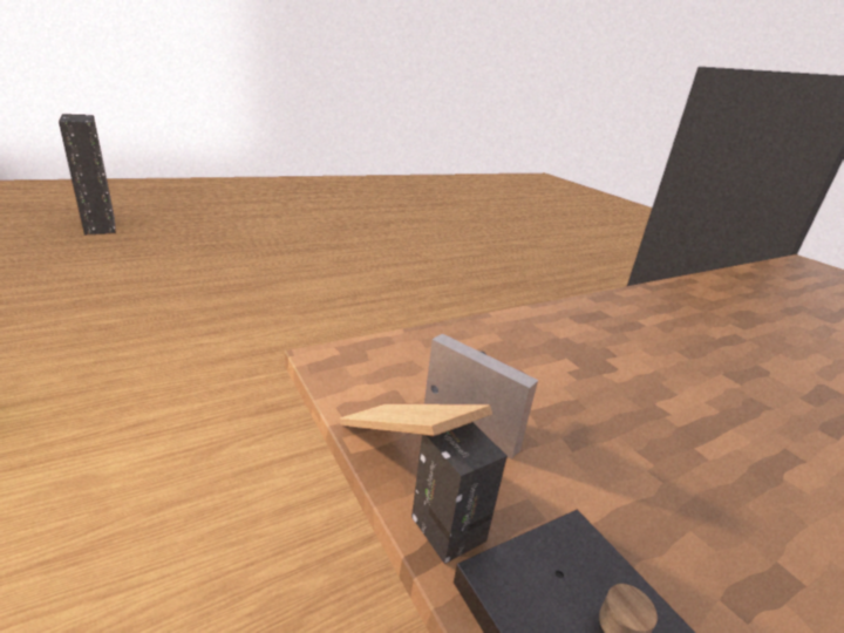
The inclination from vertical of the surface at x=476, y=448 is 90 degrees.
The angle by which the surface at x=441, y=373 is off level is 90 degrees.
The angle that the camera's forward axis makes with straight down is 63 degrees.
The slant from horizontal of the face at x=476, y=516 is 90 degrees.
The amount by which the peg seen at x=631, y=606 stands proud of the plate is 0.9 inches.
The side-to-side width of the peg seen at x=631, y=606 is 1.3 inches.
